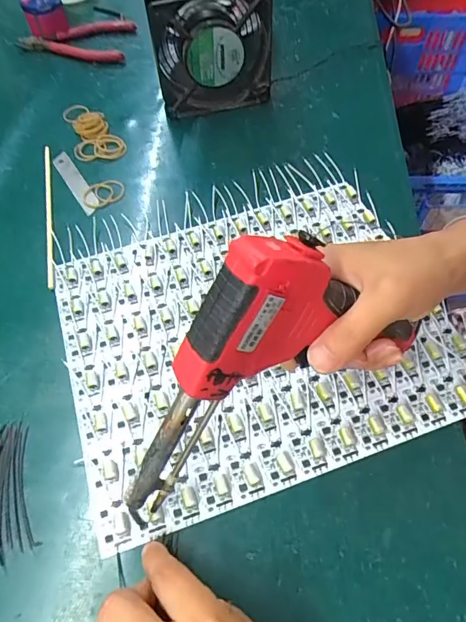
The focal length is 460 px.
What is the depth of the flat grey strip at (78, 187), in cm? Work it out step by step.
Edge pixels: (57, 155), (94, 211)
Physical size ≈ 6.9 cm
Apparent size = √((94 - 57)² + (211 - 155)²) = 67 px
Distance from the camera = focal length · physical size / apparent size = 460 · 6.9 / 67 = 47.4 cm
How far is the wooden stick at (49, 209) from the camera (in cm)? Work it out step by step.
Edge pixels: (47, 146), (51, 290)
Physical size ≈ 14.0 cm
Apparent size = √((51 - 47)² + (290 - 146)²) = 144 px
Distance from the camera = focal length · physical size / apparent size = 460 · 14.0 / 144 = 44.7 cm
